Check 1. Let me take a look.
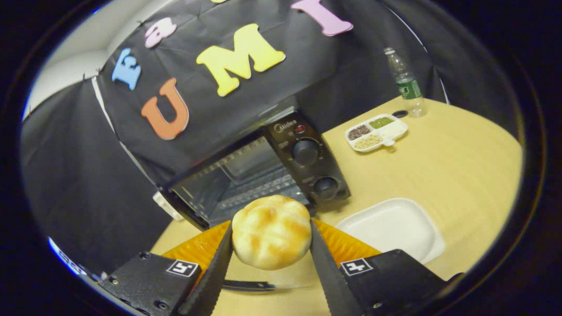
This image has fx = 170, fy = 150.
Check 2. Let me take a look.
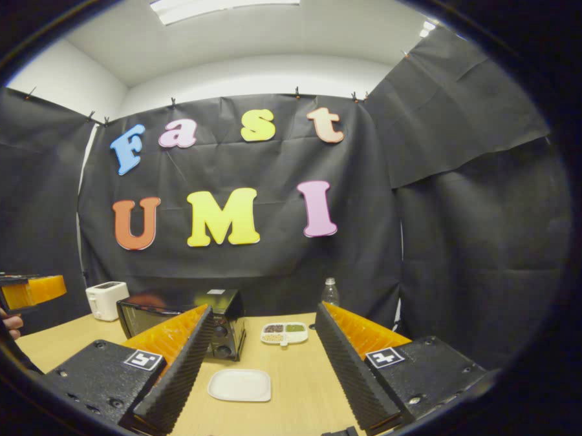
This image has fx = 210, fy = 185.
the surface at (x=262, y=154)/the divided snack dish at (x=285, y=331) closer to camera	The divided snack dish at (x=285, y=331)
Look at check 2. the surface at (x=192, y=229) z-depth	926 mm
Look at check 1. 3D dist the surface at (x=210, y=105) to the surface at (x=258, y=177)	484 mm
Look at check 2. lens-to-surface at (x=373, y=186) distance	1035 mm
